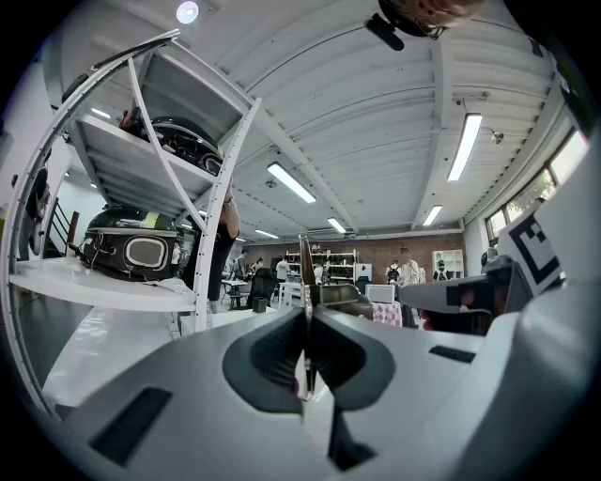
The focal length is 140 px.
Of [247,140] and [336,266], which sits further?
[336,266]

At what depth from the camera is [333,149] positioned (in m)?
1.744

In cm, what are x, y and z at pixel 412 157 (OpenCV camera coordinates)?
(162.6, -123.1, 155.5)

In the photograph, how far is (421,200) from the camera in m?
2.371

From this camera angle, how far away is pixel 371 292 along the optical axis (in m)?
1.900

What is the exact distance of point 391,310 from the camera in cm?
162.3

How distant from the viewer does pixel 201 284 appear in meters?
0.343

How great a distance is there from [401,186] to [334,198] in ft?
4.399

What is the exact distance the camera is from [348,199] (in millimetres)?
3040

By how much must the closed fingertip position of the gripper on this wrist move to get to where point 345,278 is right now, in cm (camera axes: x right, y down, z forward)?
(140.7, 108.7, 417.9)

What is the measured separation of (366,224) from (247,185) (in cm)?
366.5

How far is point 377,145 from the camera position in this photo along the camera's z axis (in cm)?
152.8

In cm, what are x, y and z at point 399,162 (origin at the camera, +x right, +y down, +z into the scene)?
(150.2, -120.2, 172.9)

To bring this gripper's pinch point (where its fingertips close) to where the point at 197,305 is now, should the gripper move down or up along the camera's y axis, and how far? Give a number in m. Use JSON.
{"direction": "down", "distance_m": 0.123}

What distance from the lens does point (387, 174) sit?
203.0 cm

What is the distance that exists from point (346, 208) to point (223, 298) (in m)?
4.145

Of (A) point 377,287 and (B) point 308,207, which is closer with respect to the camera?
(A) point 377,287

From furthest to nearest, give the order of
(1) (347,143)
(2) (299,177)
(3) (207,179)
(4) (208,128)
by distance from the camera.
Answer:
(2) (299,177) → (1) (347,143) → (4) (208,128) → (3) (207,179)

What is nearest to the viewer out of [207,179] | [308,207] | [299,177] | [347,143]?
[207,179]

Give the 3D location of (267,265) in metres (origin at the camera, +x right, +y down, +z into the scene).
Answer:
(-1.349, 0.945, 5.696)

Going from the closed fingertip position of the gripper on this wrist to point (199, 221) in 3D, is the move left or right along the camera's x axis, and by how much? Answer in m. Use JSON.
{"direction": "left", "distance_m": 0.297}

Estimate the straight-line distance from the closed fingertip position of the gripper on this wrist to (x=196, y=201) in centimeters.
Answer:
69.4

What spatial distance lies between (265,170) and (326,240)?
140.67 inches

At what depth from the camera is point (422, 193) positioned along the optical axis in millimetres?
2228

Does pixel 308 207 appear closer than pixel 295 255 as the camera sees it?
Yes

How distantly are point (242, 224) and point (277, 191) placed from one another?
257.7 centimetres

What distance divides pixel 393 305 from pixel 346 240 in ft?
11.107
